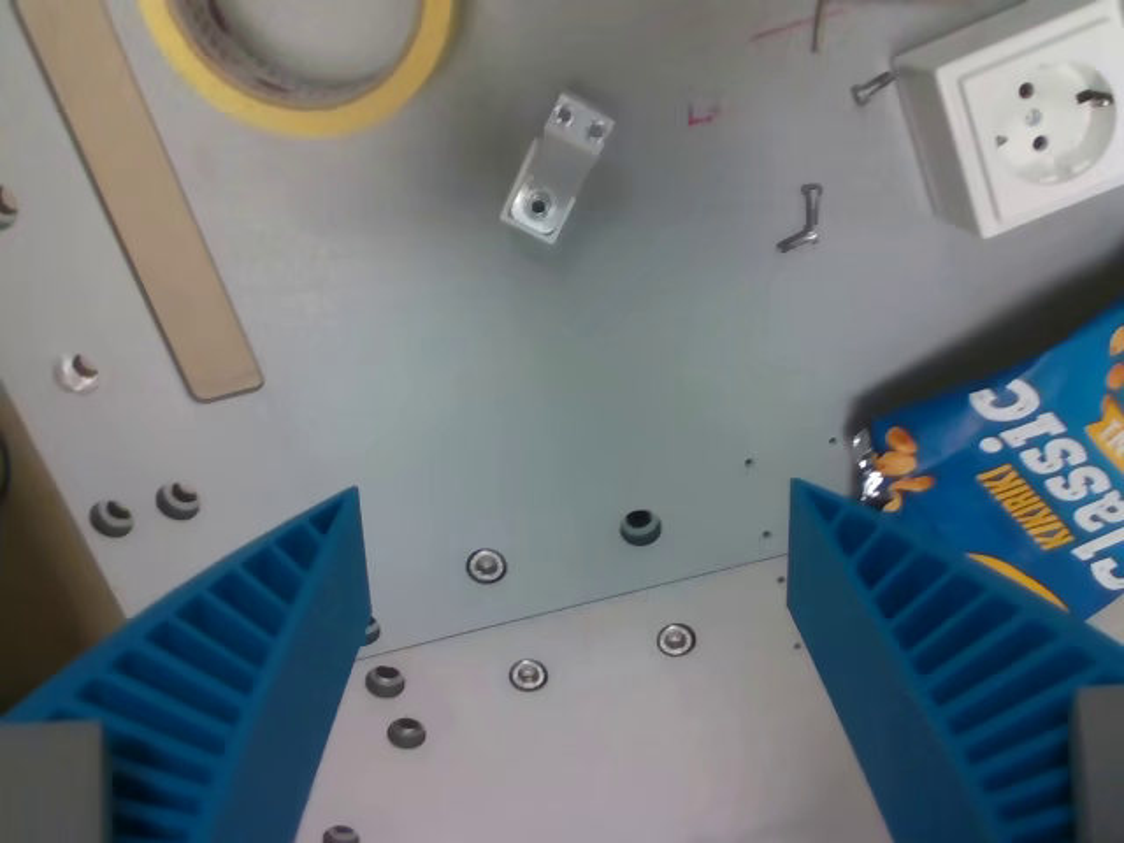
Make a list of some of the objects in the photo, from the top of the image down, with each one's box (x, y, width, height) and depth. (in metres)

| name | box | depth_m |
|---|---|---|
| white power socket | [894, 0, 230, 237] | 0.367 |
| yellow tape roll | [139, 0, 318, 137] | 0.342 |
| metal screw | [852, 72, 44, 35] | 0.394 |
| metal bracket | [501, 93, 114, 151] | 0.387 |
| blue snack bag | [855, 307, 269, 311] | 0.413 |
| metal screw | [54, 355, 44, 38] | 0.435 |
| metal screw | [156, 483, 46, 39] | 0.459 |
| metal screw | [465, 550, 43, 35] | 0.475 |
| metal screw | [657, 623, 40, 34] | 0.492 |
| metal screw | [509, 659, 39, 33] | 0.498 |
| metal screw | [365, 666, 41, 33] | 0.498 |
| metal screw | [386, 718, 41, 32] | 0.510 |

